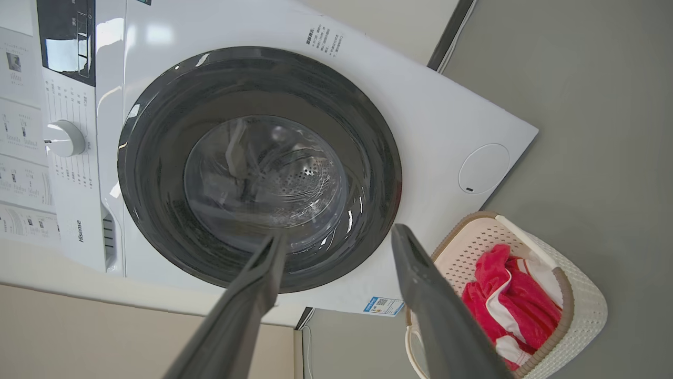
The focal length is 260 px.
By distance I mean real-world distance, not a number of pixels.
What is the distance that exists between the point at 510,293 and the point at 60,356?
6.283 ft

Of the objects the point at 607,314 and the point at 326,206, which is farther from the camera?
the point at 326,206

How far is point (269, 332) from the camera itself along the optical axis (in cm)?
161.8

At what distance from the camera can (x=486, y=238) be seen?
0.482 m

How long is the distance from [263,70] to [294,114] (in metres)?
0.077

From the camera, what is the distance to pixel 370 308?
2.448 ft

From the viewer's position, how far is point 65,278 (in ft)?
4.382

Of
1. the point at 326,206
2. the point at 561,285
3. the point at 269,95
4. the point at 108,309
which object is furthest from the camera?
the point at 108,309

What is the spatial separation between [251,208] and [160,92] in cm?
26.6

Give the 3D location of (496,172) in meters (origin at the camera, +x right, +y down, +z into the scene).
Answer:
(0.342, -0.082, 0.543)

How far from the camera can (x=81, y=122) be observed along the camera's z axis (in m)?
0.402

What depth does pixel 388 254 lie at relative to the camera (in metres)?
0.623

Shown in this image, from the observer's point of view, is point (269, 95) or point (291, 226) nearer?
point (269, 95)

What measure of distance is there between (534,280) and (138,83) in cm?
69.6

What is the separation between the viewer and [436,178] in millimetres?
529

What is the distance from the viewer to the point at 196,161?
449mm

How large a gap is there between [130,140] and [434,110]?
49.8cm

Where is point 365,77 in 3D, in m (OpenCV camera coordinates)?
(0.045, -0.212, 0.404)

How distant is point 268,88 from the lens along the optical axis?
38.5 centimetres

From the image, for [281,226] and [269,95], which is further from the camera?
[281,226]

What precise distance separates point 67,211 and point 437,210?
2.485 feet

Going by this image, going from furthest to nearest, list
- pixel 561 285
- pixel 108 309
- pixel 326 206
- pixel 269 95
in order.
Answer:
1. pixel 108 309
2. pixel 326 206
3. pixel 269 95
4. pixel 561 285

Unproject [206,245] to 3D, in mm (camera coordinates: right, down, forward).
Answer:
(-273, 73, 535)
